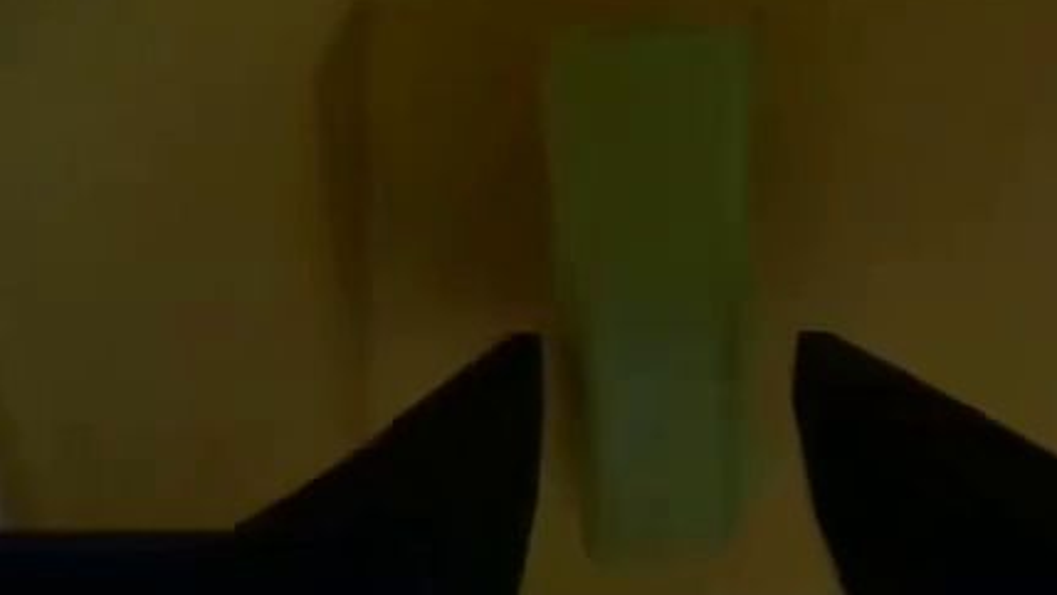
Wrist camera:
Question: How wide is the lime block, for grasping purposes? Give it in centimetres. Number only.
Answer: 2.7

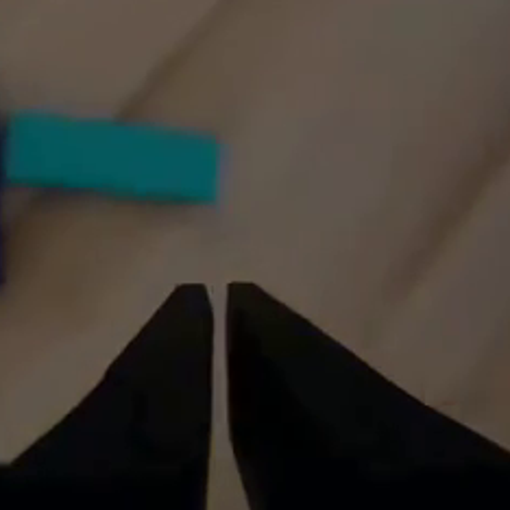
Question: How wide is the cyan block, for grasping purposes? Give it in centimetres. Number only.
Answer: 2.5

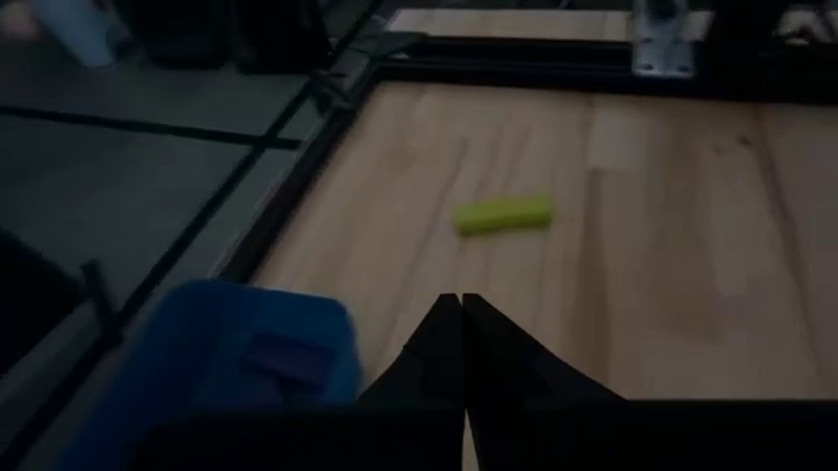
Question: How wide is the lime bar, for grasping purposes? Give it in centimetres. Number only.
Answer: 2.7

